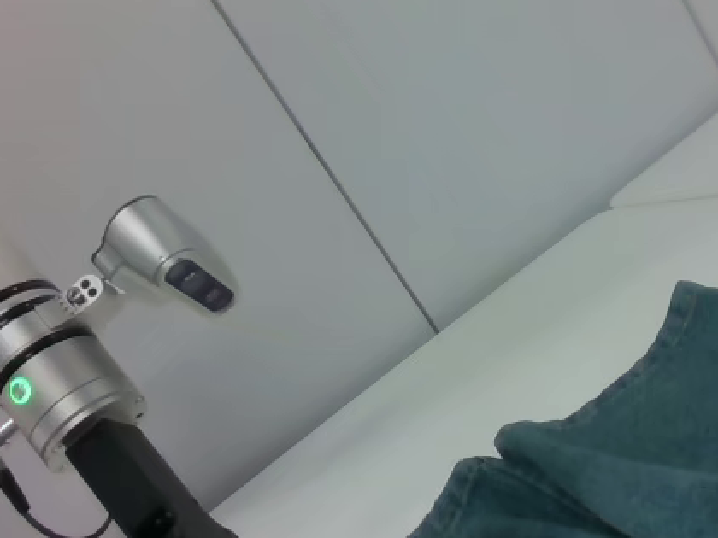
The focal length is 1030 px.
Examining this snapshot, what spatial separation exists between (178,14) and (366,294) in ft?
0.931

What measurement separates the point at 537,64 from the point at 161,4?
0.343 metres

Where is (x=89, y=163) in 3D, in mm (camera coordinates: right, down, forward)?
(-214, -84, 846)

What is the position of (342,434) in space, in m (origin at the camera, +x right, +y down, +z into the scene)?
(-0.013, 0.133, 0.827)

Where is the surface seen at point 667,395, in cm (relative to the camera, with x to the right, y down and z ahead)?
(16.4, 6.7, 54.4)

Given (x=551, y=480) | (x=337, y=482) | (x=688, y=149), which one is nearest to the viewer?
(x=551, y=480)

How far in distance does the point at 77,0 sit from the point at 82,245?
19.2cm

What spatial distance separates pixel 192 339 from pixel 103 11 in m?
0.273

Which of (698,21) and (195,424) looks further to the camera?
(698,21)

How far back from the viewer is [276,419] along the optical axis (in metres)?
0.906

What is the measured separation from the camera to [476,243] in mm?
959

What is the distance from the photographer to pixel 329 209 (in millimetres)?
913

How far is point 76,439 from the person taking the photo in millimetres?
515

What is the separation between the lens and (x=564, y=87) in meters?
0.975

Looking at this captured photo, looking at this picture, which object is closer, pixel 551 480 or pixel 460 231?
pixel 551 480

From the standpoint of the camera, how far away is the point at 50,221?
0.838 metres

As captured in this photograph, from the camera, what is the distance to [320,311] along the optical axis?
36.01 inches

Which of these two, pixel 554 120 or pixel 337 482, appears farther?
pixel 554 120

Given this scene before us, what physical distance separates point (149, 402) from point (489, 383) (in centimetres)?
29.9

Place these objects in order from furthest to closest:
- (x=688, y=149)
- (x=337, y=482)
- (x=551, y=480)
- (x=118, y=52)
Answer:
(x=688, y=149)
(x=118, y=52)
(x=337, y=482)
(x=551, y=480)

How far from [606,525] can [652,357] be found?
6.21 inches

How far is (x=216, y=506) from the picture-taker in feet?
2.916

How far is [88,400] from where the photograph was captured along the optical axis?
51.6 cm
